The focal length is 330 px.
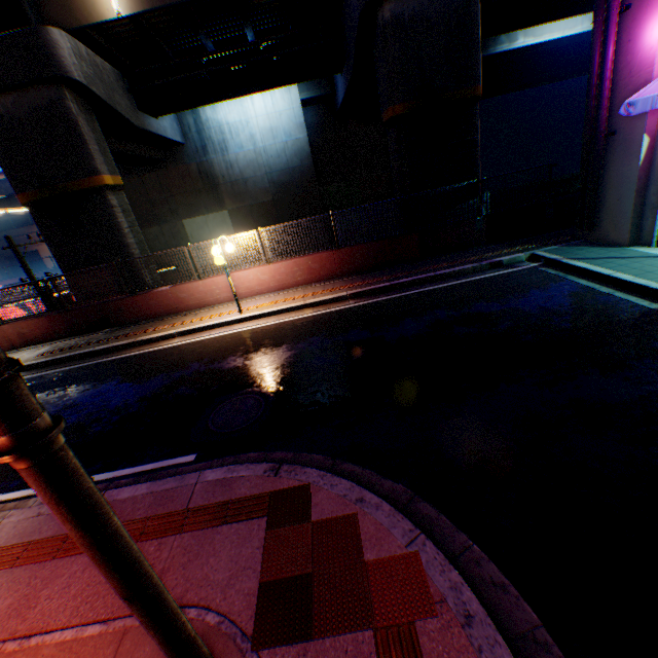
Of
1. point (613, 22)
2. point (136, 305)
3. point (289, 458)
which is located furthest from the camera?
point (136, 305)

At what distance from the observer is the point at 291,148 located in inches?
790

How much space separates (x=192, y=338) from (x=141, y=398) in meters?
3.04

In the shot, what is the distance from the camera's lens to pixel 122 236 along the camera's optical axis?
1259 centimetres

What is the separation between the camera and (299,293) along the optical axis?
11297 mm

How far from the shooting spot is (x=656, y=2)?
6871 mm

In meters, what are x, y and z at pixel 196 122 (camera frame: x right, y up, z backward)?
(-7.74, 12.07, -19.27)

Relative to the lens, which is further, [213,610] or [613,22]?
[613,22]

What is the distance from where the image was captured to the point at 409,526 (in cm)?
323

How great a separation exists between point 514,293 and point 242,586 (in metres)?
8.10

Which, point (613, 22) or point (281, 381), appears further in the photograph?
point (613, 22)

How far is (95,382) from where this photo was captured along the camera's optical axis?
8570mm

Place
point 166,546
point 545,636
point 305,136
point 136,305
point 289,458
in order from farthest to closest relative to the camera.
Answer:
point 305,136 > point 136,305 > point 289,458 > point 166,546 > point 545,636

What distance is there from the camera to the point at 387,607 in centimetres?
267

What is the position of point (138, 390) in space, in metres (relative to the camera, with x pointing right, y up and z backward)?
(-4.44, -1.43, -7.66)

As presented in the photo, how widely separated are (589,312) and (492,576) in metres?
5.86

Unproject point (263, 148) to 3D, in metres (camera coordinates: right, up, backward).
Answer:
(-3.96, 10.95, -19.97)

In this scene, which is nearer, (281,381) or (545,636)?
(545,636)

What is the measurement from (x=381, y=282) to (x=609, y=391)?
6764 millimetres

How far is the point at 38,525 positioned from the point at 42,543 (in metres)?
0.40

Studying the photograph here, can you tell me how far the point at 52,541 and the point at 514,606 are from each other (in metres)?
5.02

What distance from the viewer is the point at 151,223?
21266 mm

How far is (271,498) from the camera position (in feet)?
12.7
